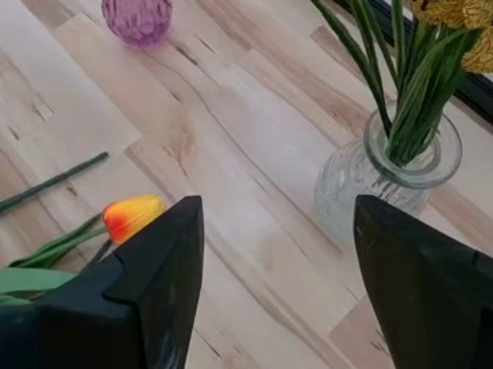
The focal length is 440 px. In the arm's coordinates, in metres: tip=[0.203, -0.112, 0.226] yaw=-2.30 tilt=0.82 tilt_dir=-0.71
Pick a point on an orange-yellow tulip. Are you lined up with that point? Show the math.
Orange-yellow tulip: pixel (128, 214)
Going straight down, the gripper lands at: (261, 309)
Error right in the image ≈ -0.096 m
Error up in the image ≈ 0.062 m
Image right, in the arm's axes = (cos(yaw), sin(yaw)) = (cos(-2.30), sin(-2.30)) = (-0.666, -0.746)
Image up, in the arm's axes = (-sin(yaw), cos(yaw)) = (0.746, -0.666)
Move = error right * image right + error up * image up = -0.096 * (-0.666, -0.746) + 0.062 * (0.746, -0.666) = (0.110, 0.030) m
Goal = tip + move = (0.203, -0.112) + (0.110, 0.030) = (0.313, -0.082) m
Distance to move = sqrt(0.110^2 + 0.030^2) = 0.114 m
Lined up (within 0.02 m)? 0.114 >= 0.02, so no
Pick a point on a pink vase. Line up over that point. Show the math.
Pink vase: pixel (138, 4)
Going straight down, the gripper lands at: (261, 309)
Error right in the image ≈ -0.098 m
Error up in the image ≈ 0.233 m
Image right, in the arm's axes = (cos(yaw), sin(yaw)) = (cos(-2.30), sin(-2.30)) = (-0.666, -0.746)
Image up, in the arm's axes = (-sin(yaw), cos(yaw)) = (0.746, -0.666)
Move = error right * image right + error up * image up = -0.098 * (-0.666, -0.746) + 0.233 * (0.746, -0.666) = (0.239, -0.082) m
Goal = tip + move = (0.203, -0.112) + (0.239, -0.082) = (0.442, -0.194) m
Distance to move = sqrt(0.239^2 + (-0.082)^2) = 0.253 m
Lined up already (within 0.02 m)? 0.253 >= 0.02, so no
